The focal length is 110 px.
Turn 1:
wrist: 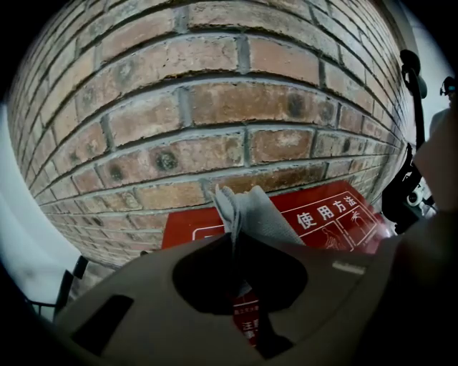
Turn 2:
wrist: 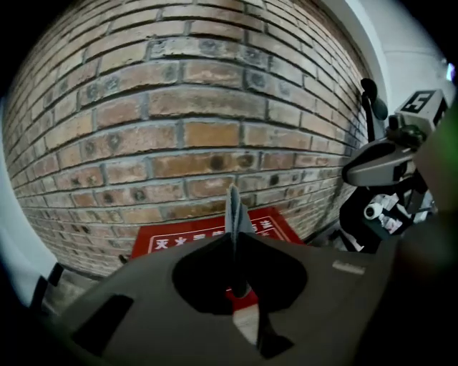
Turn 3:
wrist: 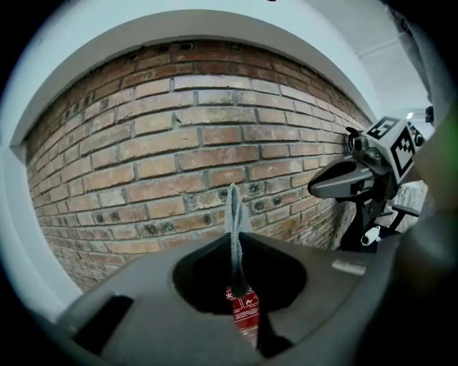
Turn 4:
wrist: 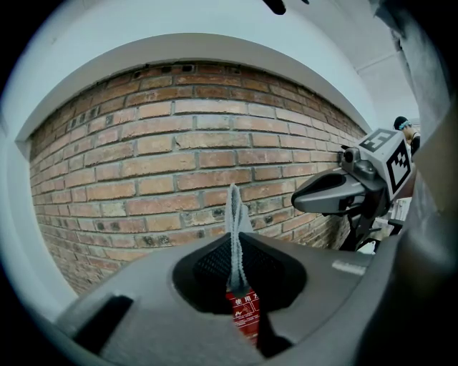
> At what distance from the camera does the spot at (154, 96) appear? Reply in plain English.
The z-distance from the camera to the spot at (154, 96) is 250 mm.
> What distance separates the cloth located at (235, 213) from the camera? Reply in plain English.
The range from the camera to the cloth located at (235, 213) is 105 mm.
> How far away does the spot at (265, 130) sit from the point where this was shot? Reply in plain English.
The estimated depth of the spot at (265, 130) from the camera is 362 mm.
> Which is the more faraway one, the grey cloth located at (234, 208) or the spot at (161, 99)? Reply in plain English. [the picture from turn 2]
Comparing how far the grey cloth located at (234, 208) and the spot at (161, 99) are from the camera, the farther is the spot at (161, 99).
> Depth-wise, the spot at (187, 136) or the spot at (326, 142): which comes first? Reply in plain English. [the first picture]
Between the spot at (187, 136) and the spot at (326, 142), the one closer to the camera is the spot at (187, 136).
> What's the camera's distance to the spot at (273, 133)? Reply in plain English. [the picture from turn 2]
The distance between the camera and the spot at (273, 133) comes out to 238 mm.
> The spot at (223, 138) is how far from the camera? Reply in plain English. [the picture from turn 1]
From where the picture was taken, the spot at (223, 138) is about 128 mm away.
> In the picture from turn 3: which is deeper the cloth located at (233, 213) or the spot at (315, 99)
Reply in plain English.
Looking at the cloth located at (233, 213) and the spot at (315, 99), the one further back is the spot at (315, 99).
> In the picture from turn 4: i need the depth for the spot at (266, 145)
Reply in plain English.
The camera is separated from the spot at (266, 145) by 364 mm.
